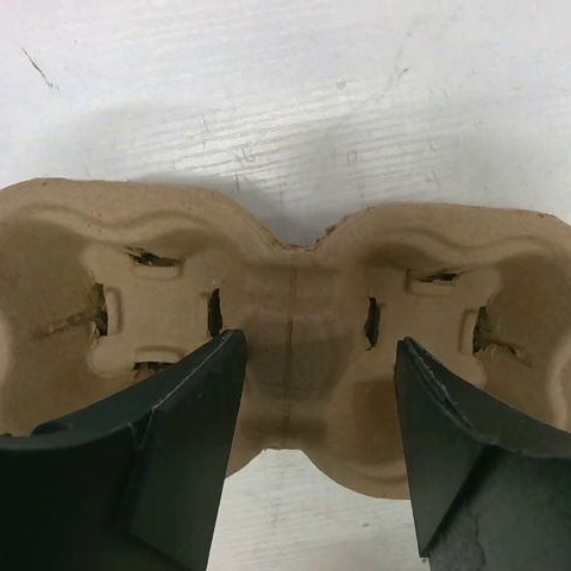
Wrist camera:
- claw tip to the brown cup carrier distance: 3.7 inches
